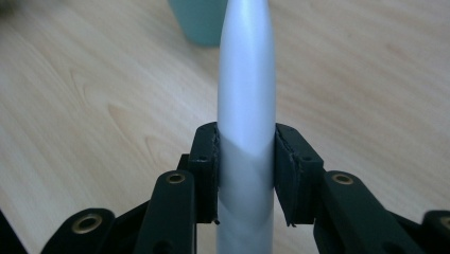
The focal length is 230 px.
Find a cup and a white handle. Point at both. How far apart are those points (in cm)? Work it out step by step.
Cup: at (198, 20), depth ≈ 22.0 cm
White handle: at (246, 122), depth ≈ 8.7 cm
Gap in the image plane ≈ 10.5 cm
Depth gap = 22.0 - 8.7 = 13.3 cm
Total distance = sqrt(gap in the image plane^2 + depth gap^2) = sqrt(10.5^2 + 13.3^2) = 16.9 cm
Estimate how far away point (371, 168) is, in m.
0.188
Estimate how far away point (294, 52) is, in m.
0.237
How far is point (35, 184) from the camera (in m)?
0.209
